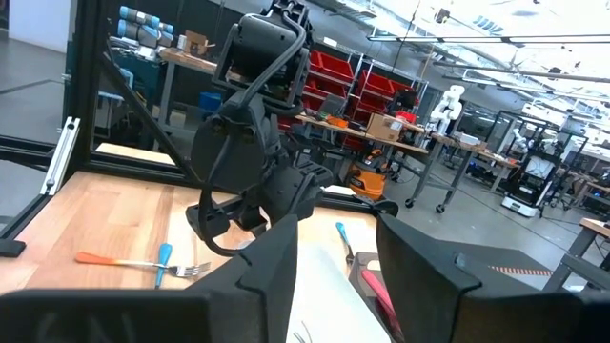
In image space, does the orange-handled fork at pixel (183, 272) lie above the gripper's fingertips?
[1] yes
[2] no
2
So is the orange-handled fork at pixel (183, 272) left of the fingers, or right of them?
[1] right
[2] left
2
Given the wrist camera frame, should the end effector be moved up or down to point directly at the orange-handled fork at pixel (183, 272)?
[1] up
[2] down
2
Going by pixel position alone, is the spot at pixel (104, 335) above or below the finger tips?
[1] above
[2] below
2
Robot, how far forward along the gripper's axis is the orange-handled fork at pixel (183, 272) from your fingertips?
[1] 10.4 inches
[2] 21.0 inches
1
